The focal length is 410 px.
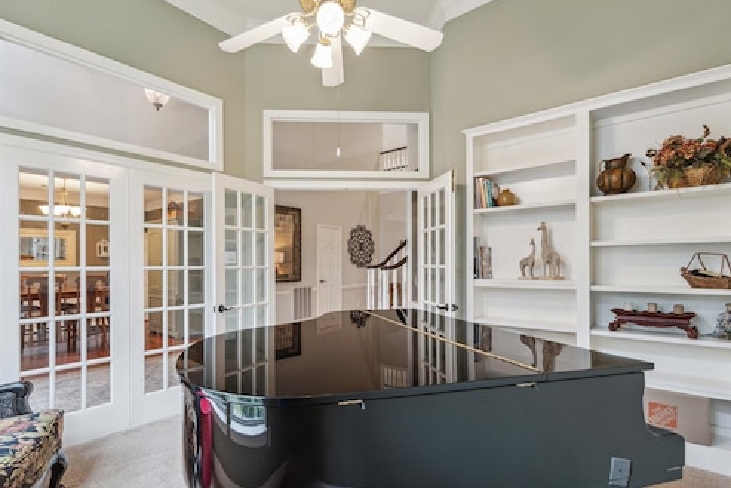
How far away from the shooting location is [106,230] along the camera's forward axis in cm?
290

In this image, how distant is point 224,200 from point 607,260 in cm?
299

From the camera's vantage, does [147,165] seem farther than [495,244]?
No

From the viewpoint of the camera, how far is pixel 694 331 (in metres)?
2.74

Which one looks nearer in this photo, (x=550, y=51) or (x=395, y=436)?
(x=395, y=436)

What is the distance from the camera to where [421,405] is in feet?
4.21

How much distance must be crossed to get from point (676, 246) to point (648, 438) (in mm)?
1961

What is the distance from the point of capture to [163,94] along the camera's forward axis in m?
3.33

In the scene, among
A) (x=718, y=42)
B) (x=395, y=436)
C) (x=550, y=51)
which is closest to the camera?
(x=395, y=436)

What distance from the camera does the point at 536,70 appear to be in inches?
135

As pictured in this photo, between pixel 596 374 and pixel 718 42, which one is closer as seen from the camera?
pixel 596 374

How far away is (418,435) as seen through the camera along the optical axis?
4.17 ft

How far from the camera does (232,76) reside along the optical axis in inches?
152

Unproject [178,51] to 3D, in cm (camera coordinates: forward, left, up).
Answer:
(343, 159, 162)

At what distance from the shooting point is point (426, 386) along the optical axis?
1.29 metres

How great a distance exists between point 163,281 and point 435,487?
271 centimetres

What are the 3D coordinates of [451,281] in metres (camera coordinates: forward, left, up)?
(3.62, -0.72, -0.33)

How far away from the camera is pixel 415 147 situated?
170 inches

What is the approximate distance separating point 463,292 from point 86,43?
3526mm

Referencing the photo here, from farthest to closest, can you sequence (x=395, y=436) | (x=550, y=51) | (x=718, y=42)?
1. (x=550, y=51)
2. (x=718, y=42)
3. (x=395, y=436)

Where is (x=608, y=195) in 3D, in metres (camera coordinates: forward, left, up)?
(3.03, -1.64, 0.32)

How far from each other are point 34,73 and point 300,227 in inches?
178

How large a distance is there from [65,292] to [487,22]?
3920 mm
